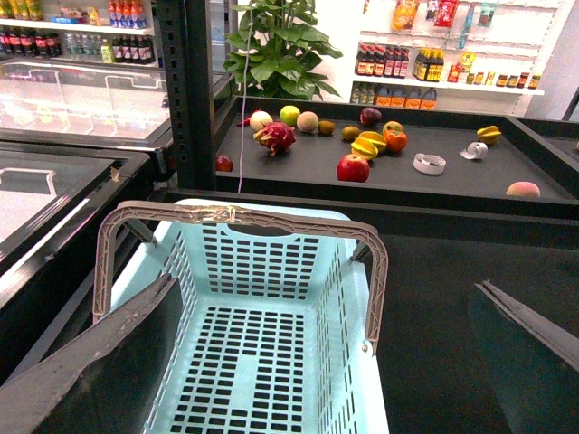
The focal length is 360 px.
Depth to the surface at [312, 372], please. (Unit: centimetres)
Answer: 55cm.
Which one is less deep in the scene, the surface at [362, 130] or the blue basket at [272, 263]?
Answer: The blue basket at [272, 263].
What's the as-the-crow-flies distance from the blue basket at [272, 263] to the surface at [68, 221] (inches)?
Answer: 14in.
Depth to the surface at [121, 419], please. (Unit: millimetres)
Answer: 76mm.
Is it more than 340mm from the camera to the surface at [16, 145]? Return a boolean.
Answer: True
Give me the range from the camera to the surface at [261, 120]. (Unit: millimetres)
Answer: 1313mm.
